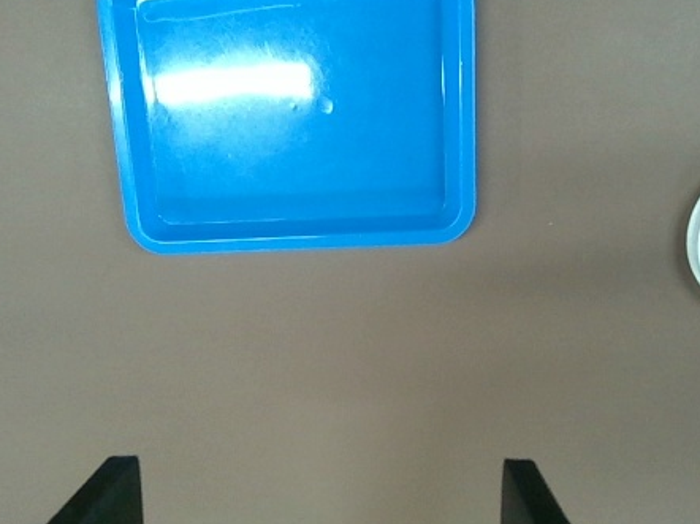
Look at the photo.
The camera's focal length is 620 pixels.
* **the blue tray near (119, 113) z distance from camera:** 0.569 m
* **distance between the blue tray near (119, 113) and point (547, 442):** 0.545 m
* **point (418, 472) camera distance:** 0.667 m
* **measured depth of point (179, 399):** 0.660 m
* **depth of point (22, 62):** 0.584 m
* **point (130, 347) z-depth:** 0.648 m
